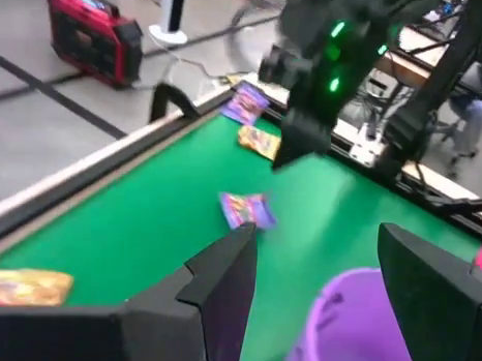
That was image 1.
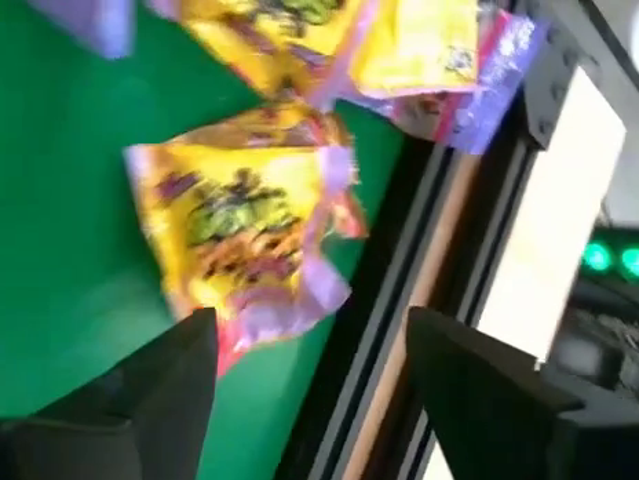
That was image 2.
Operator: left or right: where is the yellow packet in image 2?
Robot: right
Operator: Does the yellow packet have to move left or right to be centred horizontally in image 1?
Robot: right
